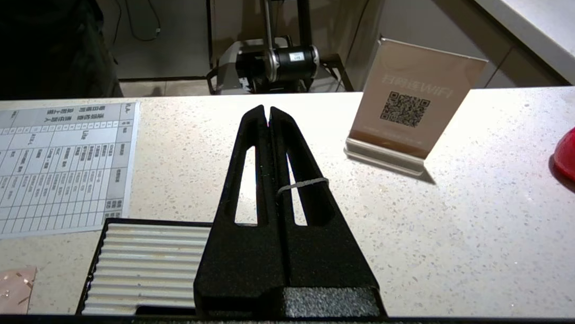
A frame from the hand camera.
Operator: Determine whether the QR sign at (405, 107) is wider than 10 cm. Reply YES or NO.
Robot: NO.
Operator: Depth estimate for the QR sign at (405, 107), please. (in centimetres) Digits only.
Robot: 40.1
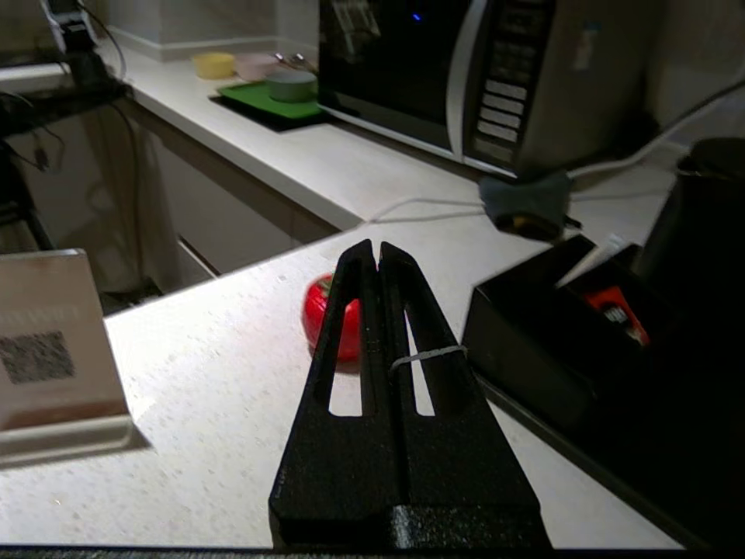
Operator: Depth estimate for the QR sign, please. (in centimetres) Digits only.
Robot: 34.8
